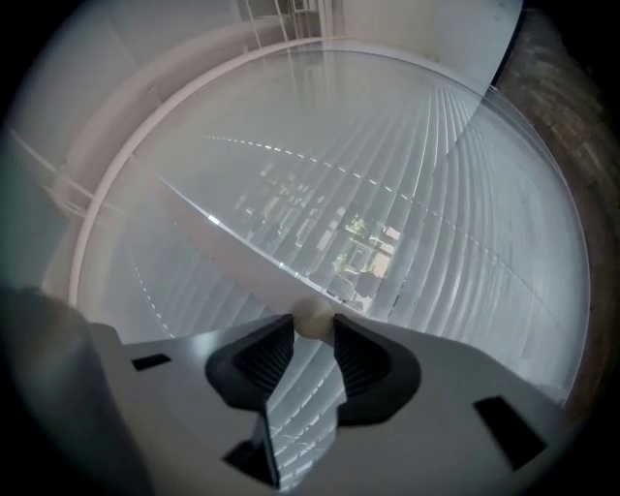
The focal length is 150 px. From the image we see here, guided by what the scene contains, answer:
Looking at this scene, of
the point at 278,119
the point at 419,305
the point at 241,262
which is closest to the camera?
the point at 419,305

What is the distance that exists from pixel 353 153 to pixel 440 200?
0.462ft

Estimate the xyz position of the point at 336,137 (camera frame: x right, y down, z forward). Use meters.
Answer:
(0.042, -0.177, 0.204)

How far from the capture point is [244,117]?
0.874 feet

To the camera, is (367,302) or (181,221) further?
(181,221)

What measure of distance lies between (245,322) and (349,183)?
8.15 inches

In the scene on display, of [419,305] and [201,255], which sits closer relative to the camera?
[419,305]

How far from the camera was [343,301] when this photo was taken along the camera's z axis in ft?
0.45

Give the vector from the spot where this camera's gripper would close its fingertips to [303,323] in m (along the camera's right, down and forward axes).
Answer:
(0.001, 0.007, -0.001)

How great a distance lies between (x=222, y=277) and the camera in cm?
16.1

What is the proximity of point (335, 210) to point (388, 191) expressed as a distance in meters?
0.08

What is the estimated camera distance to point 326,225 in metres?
0.16

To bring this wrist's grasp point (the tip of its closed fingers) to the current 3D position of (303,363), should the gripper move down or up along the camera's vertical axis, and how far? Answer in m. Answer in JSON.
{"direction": "down", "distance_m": 0.068}

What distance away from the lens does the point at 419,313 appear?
0.12 m

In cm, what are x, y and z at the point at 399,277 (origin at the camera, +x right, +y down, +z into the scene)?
(9.2, 3.3, 13.7)

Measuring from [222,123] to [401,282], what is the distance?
0.50 m

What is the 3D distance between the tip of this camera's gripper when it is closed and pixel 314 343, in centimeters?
5.2

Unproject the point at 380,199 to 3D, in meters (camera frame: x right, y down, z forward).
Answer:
(0.085, -0.058, 0.165)

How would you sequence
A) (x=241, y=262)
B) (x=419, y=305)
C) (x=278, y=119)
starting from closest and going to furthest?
1. (x=419, y=305)
2. (x=241, y=262)
3. (x=278, y=119)

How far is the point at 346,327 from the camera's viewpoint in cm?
8.5

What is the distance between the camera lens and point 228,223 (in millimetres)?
177

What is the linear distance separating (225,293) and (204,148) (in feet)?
1.05

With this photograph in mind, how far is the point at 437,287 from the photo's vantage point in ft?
0.42

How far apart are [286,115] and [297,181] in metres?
0.20

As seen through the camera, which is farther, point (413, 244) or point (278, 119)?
point (278, 119)

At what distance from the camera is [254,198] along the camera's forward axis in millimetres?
185

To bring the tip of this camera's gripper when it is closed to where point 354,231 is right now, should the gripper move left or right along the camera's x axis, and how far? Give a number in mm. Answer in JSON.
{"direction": "right", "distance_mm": 54}
